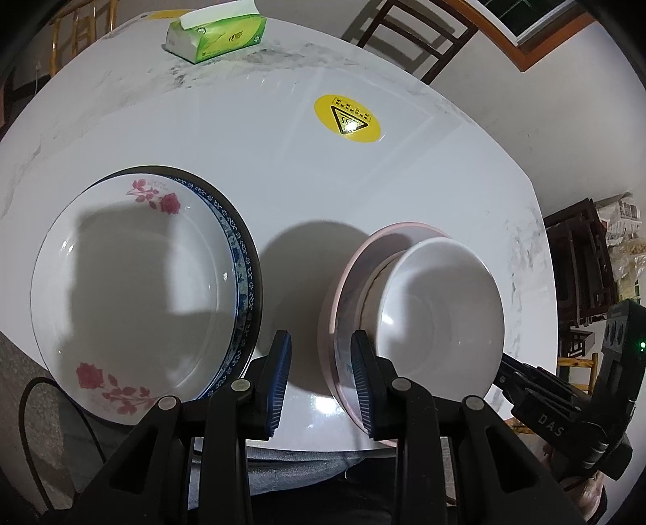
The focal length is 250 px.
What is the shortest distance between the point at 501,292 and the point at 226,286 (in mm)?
390

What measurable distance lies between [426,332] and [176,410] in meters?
0.179

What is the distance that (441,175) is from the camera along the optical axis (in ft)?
1.072

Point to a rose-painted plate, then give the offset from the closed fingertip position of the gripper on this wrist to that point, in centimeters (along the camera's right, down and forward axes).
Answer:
(133, 282), offset (-14.0, -2.9, 1.6)

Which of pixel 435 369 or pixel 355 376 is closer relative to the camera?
pixel 355 376

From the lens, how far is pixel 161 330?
14.9 cm

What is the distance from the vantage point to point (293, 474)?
0.171 metres

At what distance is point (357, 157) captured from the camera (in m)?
0.267

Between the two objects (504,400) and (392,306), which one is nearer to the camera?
(392,306)

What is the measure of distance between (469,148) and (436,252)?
434 millimetres

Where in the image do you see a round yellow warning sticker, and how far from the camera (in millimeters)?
(348, 119), 282 millimeters

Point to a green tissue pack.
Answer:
(215, 34)

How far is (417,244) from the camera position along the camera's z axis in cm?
13.0

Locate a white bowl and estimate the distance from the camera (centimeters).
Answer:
(439, 315), 17.9 centimeters

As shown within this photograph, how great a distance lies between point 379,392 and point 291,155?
23.3 centimetres

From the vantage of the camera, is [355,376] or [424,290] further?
[424,290]

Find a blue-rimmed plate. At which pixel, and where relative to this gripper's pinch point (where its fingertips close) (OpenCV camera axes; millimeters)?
(242,258), offset (-55, -46, 35)

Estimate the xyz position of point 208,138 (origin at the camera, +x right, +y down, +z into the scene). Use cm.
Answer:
(-11.4, -13.8, 20.5)

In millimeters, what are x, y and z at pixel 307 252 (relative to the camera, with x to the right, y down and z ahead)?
(-12, -19, 215)

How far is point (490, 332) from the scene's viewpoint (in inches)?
5.97

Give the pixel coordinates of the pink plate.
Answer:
(334,323)

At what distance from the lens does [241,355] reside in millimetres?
148

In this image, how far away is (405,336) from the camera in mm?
184
